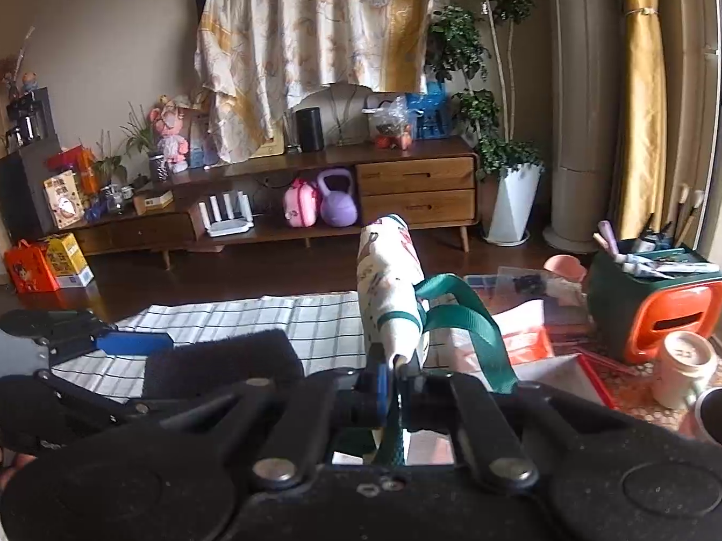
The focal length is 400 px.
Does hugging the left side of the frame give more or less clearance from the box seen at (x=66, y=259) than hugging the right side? Less
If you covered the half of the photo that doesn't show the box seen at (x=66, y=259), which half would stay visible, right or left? Left
